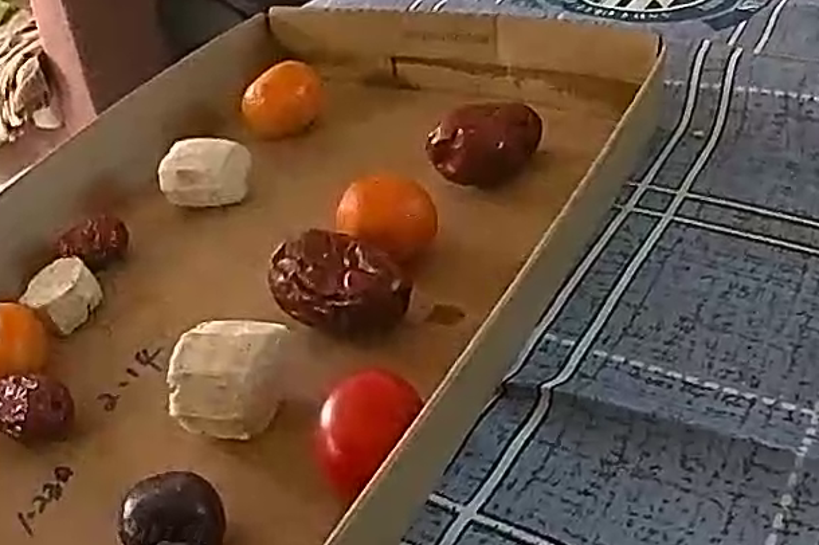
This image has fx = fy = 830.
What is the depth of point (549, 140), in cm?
31.9
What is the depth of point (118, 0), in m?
1.357
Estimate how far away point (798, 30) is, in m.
0.400
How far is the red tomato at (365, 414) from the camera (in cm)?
19.7
